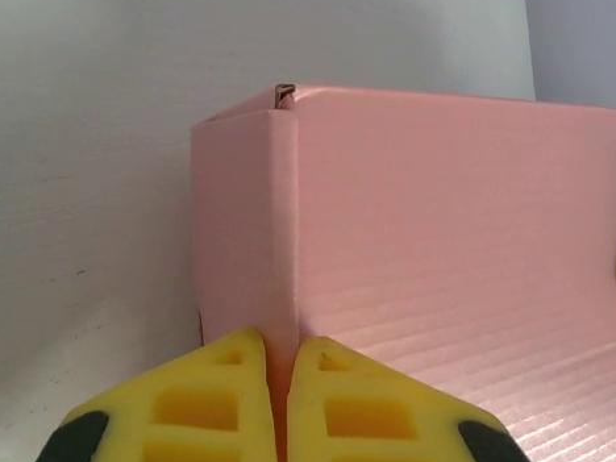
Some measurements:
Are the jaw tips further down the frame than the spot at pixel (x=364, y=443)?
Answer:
no
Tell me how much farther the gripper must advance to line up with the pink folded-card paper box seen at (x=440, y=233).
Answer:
approx. 2.7 centimeters
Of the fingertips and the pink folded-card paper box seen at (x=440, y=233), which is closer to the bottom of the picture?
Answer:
the fingertips
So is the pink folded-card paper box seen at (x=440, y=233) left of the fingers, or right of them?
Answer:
right
